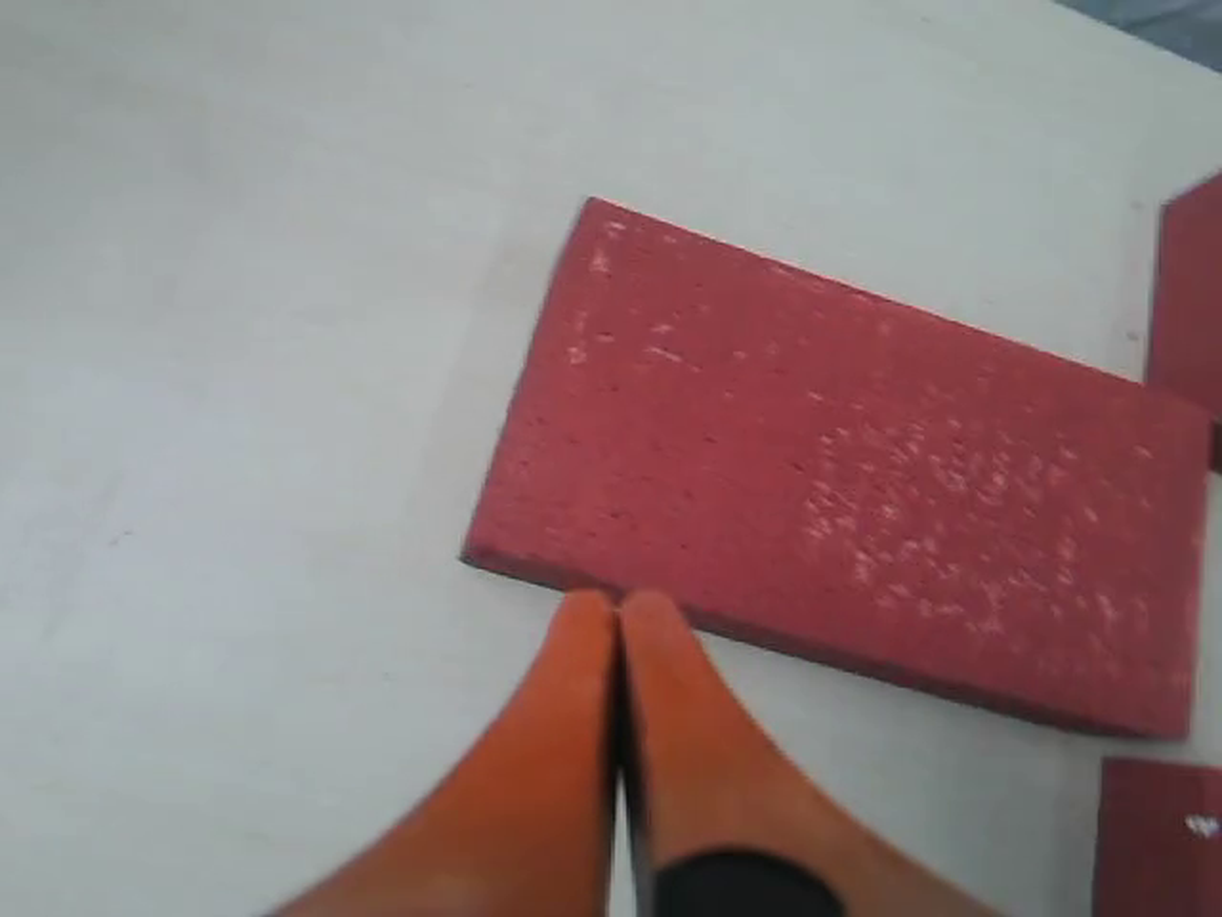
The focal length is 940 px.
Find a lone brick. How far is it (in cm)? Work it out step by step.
Pixel: (858, 497)
Endpoints: (522, 377), (1195, 598)
Span in the image = √((1195 - 522)² + (598 - 377)²) = 708 px
Actual span ≈ 23.8 cm
Depth = focal length · actual span / span in the image = 940 · 23.8 / 708 = 31.6 cm
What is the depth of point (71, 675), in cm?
27.8
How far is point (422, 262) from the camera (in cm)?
33.7
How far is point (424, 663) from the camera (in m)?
0.302
